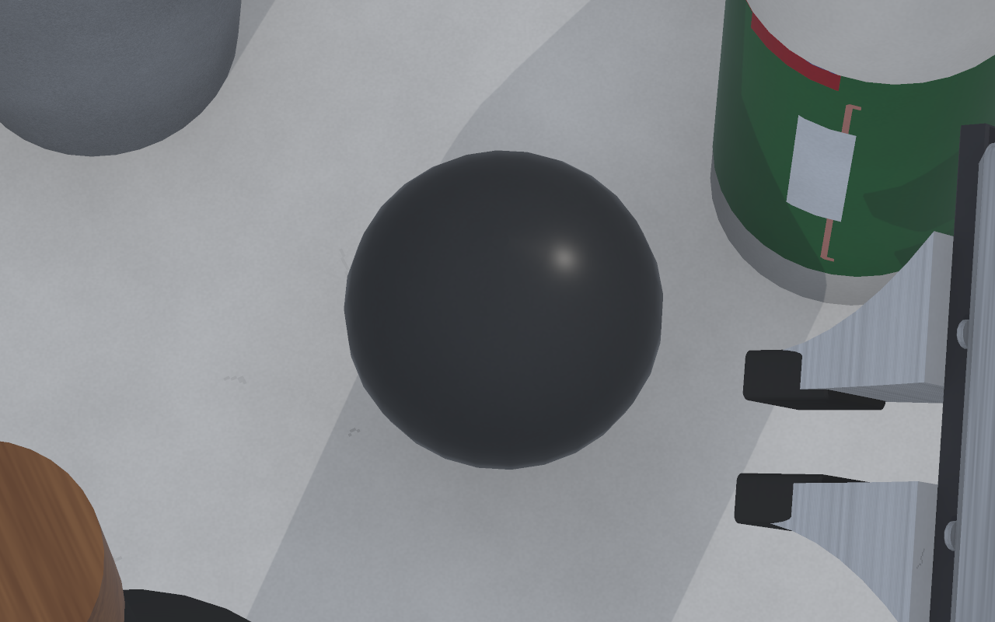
Input: Tell me if the ball near (504, 309) is nearer to the camera than 10 inches. Yes or no?
Output: no
Input: How far into the scene is the point at (827, 200), counting from the camera, in inches?
Output: The distance from the camera to the point at (827, 200) is 25.0 inches.
Input: Does the point at (937, 169) sit beyond the 13 inches mark from the camera? Yes or no?
Output: yes
